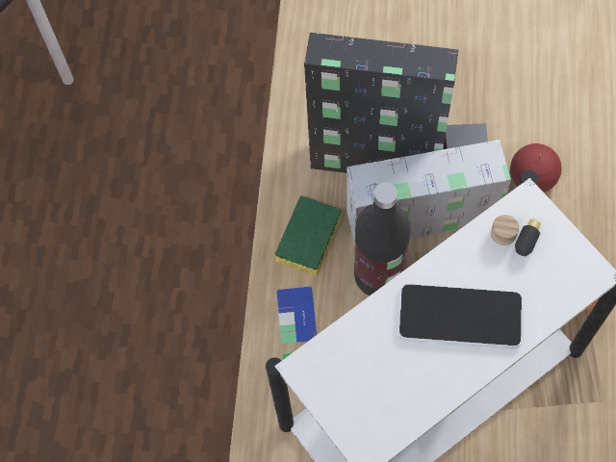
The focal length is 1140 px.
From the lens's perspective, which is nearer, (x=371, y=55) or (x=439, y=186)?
(x=371, y=55)

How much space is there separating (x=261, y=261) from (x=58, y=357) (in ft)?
3.32

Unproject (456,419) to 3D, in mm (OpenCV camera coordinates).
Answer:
(214, 270, 1642)

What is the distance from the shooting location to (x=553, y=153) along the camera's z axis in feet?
5.72

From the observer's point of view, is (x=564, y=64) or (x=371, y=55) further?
(x=564, y=64)

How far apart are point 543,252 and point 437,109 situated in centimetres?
27.6

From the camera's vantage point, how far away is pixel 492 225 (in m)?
1.41

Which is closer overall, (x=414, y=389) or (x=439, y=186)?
(x=414, y=389)

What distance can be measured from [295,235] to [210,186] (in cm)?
105.0

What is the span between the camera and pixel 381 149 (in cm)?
171.5

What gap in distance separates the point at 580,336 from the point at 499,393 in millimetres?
147

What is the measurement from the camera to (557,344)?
1681 millimetres

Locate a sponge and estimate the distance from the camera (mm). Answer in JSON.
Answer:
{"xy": [308, 235], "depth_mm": 1738}

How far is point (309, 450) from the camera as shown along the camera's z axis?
1.63 meters

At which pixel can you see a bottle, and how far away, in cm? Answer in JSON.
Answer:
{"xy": [380, 241], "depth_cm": 154.2}

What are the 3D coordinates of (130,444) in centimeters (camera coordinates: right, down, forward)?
(-39.2, 47.1, 252.5)

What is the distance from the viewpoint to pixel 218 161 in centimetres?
278.4

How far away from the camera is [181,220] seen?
2.73m

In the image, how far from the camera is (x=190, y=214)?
273.3 cm
